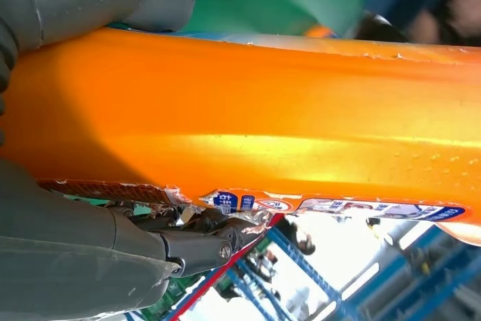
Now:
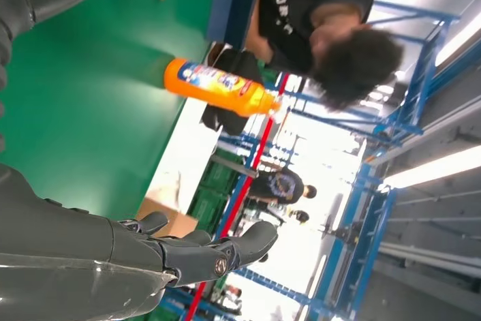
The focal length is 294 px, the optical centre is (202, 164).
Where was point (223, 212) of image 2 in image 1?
hidden
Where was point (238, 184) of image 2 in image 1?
hidden
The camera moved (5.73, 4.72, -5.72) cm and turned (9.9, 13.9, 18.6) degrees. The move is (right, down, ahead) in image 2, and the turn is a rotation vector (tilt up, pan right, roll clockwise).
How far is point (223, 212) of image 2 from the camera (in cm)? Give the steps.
In image 1: hidden, so can't triangulate
Depth: about 262.6 cm
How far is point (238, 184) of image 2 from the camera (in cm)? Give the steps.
In image 1: hidden, so can't triangulate
Depth: about 252.2 cm
